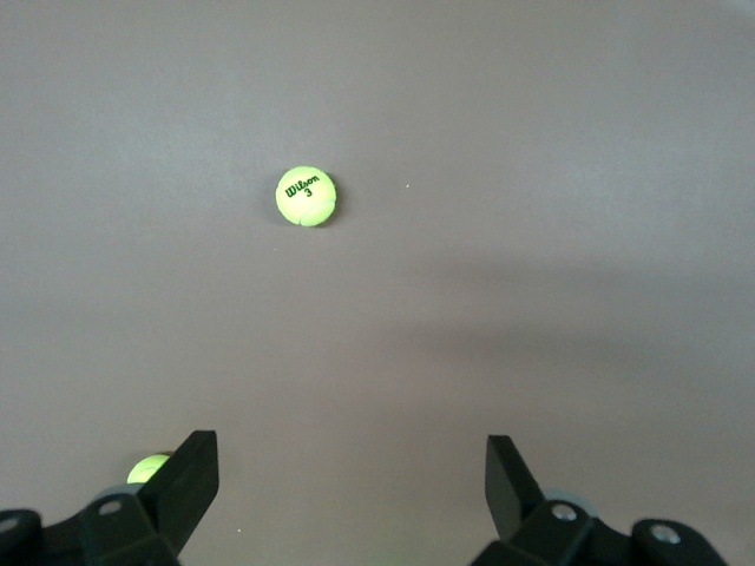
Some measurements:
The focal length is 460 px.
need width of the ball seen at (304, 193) 2.6 inches
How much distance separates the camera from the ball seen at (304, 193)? 19.9 inches
